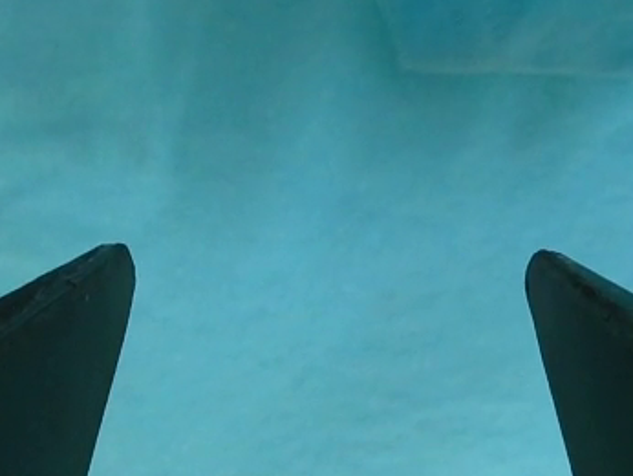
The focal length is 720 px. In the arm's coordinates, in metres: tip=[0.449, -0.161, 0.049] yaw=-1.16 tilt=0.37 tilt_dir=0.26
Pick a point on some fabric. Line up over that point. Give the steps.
Fabric: at (343, 19)
Spot straight below the gripper: (324, 188)
Gap right in the image ≈ 0.004 m
Gap up in the image ≈ 0.043 m
Image right, in the arm's axes = (cos(yaw), sin(yaw)) = (cos(-1.16), sin(-1.16)) = (0.399, -0.917)
Image up, in the arm's axes = (-sin(yaw), cos(yaw)) = (0.917, 0.399)
Move = gap right * image right + gap up * image up = 0.004 * (0.399, -0.917) + 0.043 * (0.917, 0.399) = (0.041, 0.013) m
New position = tip + move = (0.449, -0.161) + (0.041, 0.013) = (0.490, -0.148) m
Length of the move = sqrt(0.041^2 + 0.013^2) = 0.043 m
Already lined up (within 0.02 m)? 0.043 >= 0.02, so no
